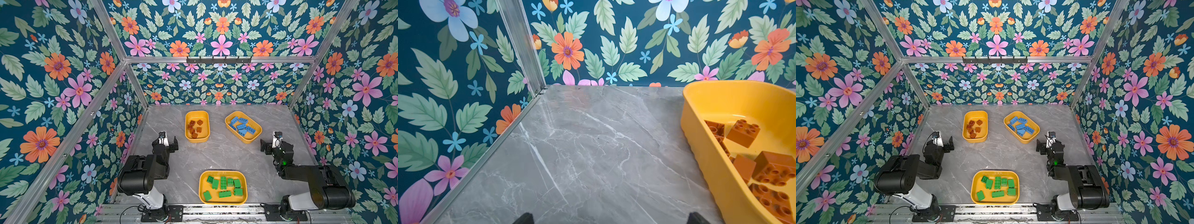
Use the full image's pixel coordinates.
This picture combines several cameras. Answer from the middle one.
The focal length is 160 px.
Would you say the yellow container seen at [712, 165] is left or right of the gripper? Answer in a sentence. I'm going with right.
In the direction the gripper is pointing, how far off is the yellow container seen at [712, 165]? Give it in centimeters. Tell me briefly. 7.9 centimeters in the pointing direction.
